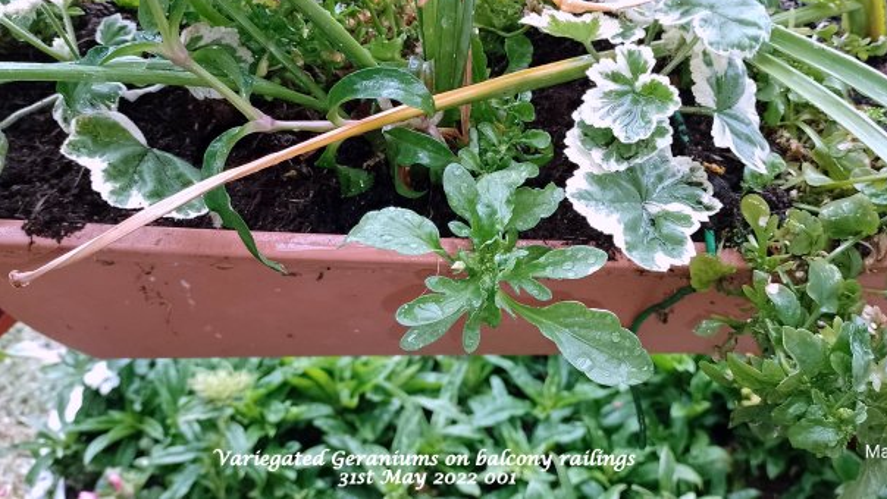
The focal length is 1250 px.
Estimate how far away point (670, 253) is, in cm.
48.8
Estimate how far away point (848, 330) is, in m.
0.467
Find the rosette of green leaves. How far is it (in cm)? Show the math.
Position in the image: (500, 270)
Opposite edges: (385, 209), (649, 364)
Size in the image = sqrt((649 - 385)**2 + (364 - 209)**2) = 306 px
Real size ~ 11.5 cm
Depth = focal length * real size / size in the image = 1250 * 11.5 / 306 = 47.0 cm
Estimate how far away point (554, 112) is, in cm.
59.6
